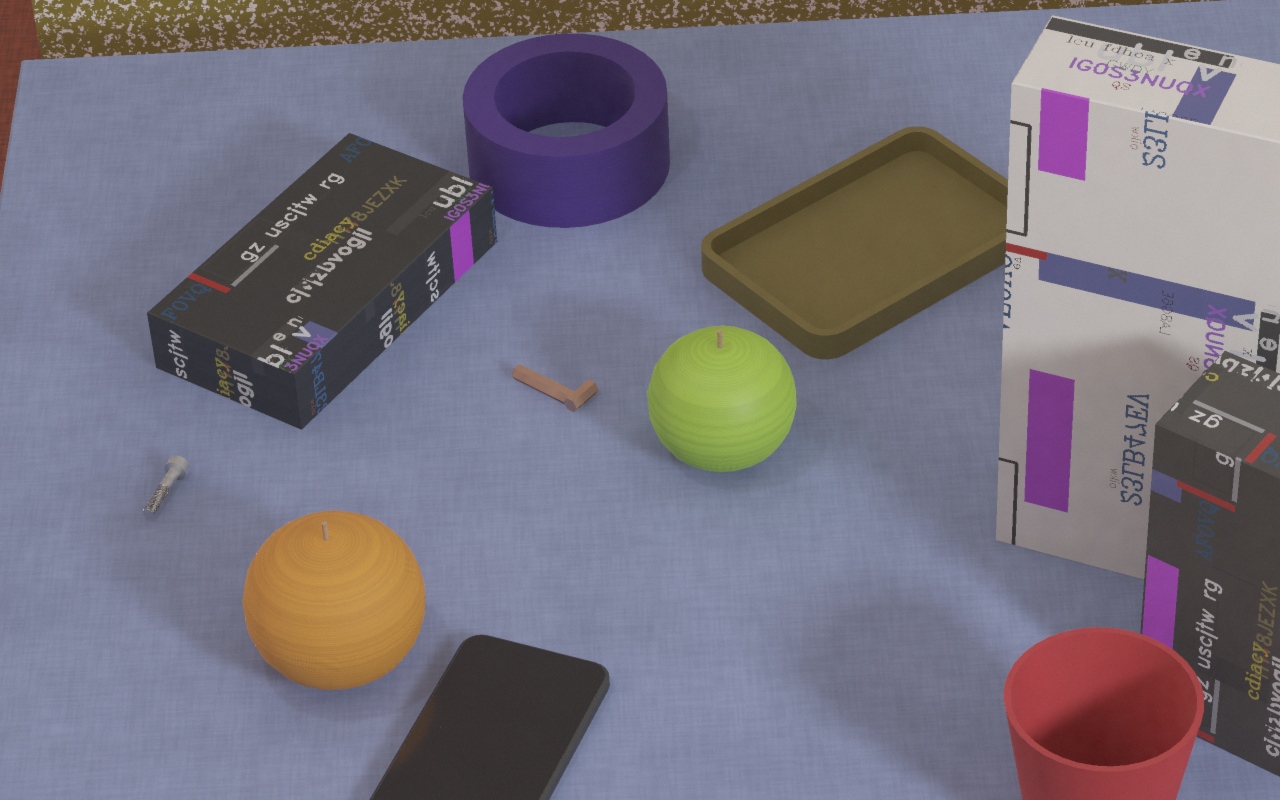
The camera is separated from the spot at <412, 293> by 1.90 meters.
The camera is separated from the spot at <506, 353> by 1.89 meters.
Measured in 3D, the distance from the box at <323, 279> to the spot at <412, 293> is 0.05 meters.
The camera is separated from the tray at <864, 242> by 1.94 meters.
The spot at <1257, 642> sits 1.61 meters from the camera.
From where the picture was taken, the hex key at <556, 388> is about 1.86 meters away.
